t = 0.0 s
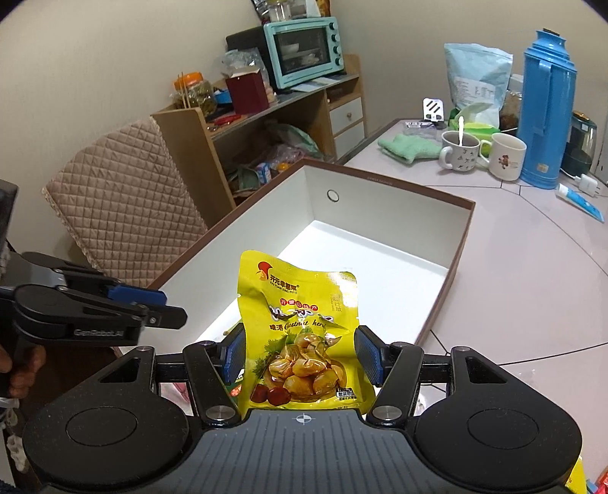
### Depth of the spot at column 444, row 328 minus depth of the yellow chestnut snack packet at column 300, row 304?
5.8 inches

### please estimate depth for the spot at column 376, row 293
13.8 inches

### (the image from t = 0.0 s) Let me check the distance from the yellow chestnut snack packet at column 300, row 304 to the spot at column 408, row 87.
52.2 inches

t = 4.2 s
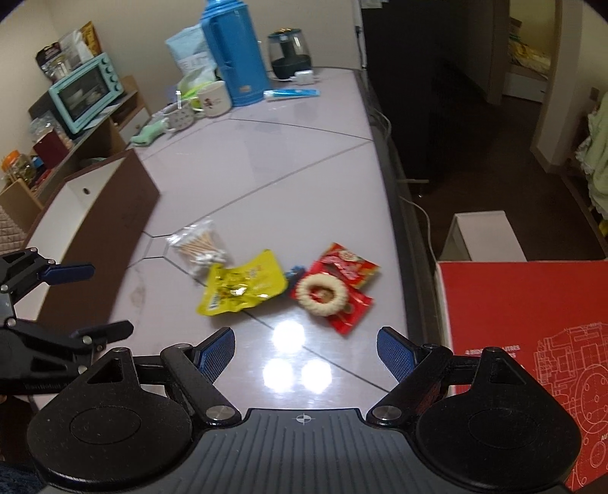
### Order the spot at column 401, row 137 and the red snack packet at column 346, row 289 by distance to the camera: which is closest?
the red snack packet at column 346, row 289

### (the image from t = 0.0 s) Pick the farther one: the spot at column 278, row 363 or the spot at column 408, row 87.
the spot at column 408, row 87

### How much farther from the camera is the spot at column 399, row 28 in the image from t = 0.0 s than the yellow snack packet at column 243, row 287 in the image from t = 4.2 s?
21.1 inches

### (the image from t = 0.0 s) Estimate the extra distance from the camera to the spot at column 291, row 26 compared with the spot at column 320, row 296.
26.2 inches

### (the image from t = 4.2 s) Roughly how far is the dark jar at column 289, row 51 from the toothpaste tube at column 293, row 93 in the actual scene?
7.8 inches

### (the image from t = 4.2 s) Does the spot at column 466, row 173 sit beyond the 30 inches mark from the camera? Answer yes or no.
yes

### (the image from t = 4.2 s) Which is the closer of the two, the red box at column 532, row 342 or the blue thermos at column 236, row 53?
the red box

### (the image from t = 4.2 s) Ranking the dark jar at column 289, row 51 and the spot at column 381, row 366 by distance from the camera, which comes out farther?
the dark jar at column 289, row 51

